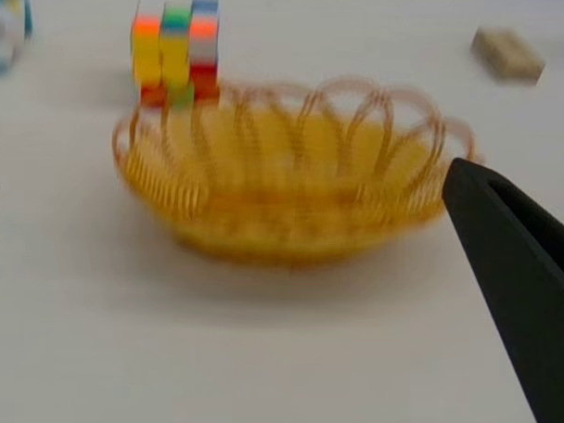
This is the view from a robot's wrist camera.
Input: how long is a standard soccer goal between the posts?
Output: A full-size soccer goal is 7.32 m wide between the posts.
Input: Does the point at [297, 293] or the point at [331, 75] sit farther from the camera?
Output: the point at [331, 75]
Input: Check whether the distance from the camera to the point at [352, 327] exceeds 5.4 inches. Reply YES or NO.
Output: YES
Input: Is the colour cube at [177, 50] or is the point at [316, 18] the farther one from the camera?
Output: the point at [316, 18]
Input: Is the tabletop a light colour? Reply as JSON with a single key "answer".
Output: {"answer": "yes"}
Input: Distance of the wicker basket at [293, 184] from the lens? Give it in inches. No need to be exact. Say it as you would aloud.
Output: fourteen inches
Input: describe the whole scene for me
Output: A yellow woven basket with a looped rim sits on a pale surface, with a multicoloured puzzle cube behind it and a small tan block off to the upper right. Part of a blue and white object shows at the upper left edge, and a black gripper part comes in from the right. The image is fairly blurry.
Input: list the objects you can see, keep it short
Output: yellow basket, multicoloured puzzle cube, tan block, blue and white object at left edge, black gripper part
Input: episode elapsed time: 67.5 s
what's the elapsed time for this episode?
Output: 67.5 s
